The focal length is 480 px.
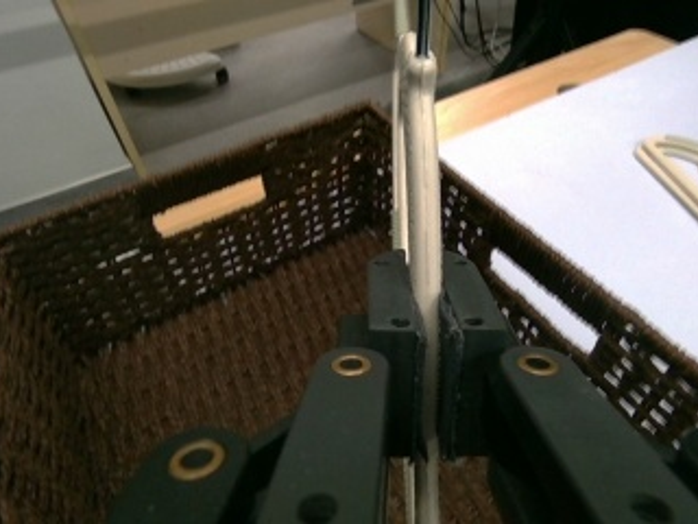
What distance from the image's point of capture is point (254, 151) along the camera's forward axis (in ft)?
1.051

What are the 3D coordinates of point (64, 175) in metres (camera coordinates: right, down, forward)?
(-0.767, -0.233, 1.305)

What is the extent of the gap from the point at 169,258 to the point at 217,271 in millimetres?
39

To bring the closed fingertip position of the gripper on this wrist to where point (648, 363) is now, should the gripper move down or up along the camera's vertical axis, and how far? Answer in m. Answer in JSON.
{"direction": "down", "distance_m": 0.038}

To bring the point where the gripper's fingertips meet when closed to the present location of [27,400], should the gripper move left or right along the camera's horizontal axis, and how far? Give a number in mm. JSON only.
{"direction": "left", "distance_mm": 169}

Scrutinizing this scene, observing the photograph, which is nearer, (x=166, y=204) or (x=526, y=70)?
(x=166, y=204)

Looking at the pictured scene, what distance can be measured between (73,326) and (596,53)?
0.740 m

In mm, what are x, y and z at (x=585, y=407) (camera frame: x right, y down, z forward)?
(31, 19, 61)

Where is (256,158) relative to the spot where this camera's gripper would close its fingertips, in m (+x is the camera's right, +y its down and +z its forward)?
(-0.077, -0.078, 0.211)

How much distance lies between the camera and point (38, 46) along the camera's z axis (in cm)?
110.2

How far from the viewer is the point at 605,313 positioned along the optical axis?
217 millimetres

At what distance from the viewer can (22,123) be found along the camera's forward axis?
1175 millimetres

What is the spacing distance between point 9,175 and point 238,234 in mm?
1187

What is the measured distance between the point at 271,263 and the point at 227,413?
127 millimetres

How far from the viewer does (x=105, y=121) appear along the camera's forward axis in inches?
50.40

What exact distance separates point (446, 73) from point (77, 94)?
126.1 centimetres

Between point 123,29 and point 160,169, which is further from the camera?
point 160,169

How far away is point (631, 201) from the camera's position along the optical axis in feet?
1.436

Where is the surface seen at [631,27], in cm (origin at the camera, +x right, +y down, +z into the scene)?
(76.3, -63.3, 123.6)

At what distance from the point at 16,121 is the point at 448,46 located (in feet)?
4.643

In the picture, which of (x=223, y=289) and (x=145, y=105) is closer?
(x=223, y=289)

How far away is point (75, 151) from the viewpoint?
1.282m

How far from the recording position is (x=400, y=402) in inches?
3.12

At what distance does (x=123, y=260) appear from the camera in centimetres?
31.9

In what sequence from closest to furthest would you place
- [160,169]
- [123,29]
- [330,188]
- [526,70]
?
[330,188]
[526,70]
[123,29]
[160,169]

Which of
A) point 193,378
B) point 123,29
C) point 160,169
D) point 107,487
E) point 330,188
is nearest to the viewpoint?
point 107,487

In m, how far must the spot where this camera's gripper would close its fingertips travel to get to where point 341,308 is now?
0.250
